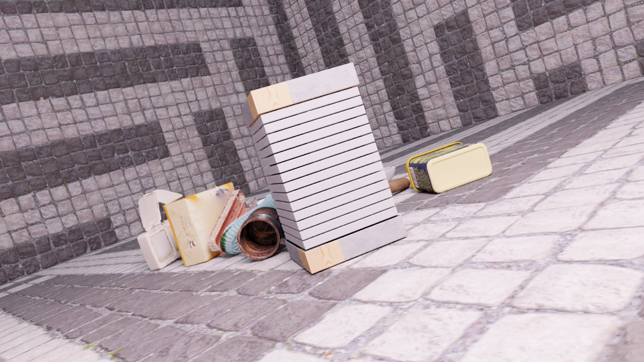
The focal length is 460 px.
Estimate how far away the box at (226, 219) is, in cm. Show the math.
Edge pixels: (243, 192), (213, 252)
Actual size ~ 14.8 cm
Size in pixels = sqrt((243 - 213)**2 + (252 - 192)**2) = 67 px
Distance from the camera = focal length * actual size / size in pixels = 460 * 14.8 / 67 = 101.6 cm
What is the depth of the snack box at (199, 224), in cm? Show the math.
Edge pixels: (165, 212), (234, 189)
Actual size ~ 16.8 cm
Size in pixels = sqrt((234 - 165)**2 + (212 - 189)**2) = 73 px
Distance from the camera = focal length * actual size / size in pixels = 460 * 16.8 / 73 = 105.9 cm
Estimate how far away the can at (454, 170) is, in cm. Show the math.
Edge pixels: (410, 180), (488, 153)
Actual size ~ 16.7 cm
Size in pixels = sqrt((488 - 410)**2 + (180 - 153)**2) = 83 px
Distance from the camera = focal length * actual size / size in pixels = 460 * 16.7 / 83 = 92.6 cm
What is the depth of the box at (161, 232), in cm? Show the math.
Edge pixels: (160, 189), (157, 269)
Actual size ~ 19.7 cm
Size in pixels = sqrt((160 - 157)**2 + (269 - 189)**2) = 80 px
Distance from the camera = focal length * actual size / size in pixels = 460 * 19.7 / 80 = 113.3 cm
